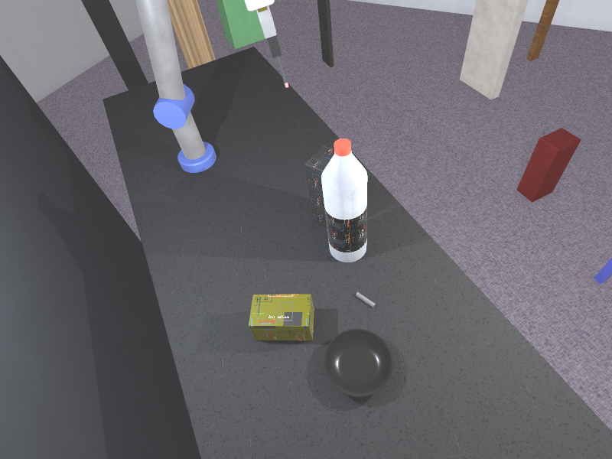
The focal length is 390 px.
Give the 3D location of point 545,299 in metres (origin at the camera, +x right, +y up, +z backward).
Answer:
(1.084, -0.317, -1.756)

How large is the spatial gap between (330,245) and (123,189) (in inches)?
83.27

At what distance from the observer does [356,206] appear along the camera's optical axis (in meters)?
0.751

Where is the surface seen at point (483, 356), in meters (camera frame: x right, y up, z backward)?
(0.334, -0.240, -0.729)

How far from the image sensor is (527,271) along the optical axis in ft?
6.071

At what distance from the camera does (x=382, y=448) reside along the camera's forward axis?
656mm

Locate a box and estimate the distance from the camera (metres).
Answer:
[281, 317], 0.751 metres

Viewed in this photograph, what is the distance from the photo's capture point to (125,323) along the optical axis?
4.158ft

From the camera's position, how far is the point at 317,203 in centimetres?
91.1

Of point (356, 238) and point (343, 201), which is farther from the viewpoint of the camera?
point (356, 238)

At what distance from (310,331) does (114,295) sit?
2.721ft

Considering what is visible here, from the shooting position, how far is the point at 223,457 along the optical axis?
0.675 meters

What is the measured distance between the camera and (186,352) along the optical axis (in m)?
0.804

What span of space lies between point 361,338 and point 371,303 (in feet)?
0.273

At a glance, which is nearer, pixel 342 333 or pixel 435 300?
pixel 342 333

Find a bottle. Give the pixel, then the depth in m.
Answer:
(345, 203), 0.736 m

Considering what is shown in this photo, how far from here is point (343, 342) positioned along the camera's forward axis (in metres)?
0.764

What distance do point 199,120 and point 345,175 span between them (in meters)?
0.801
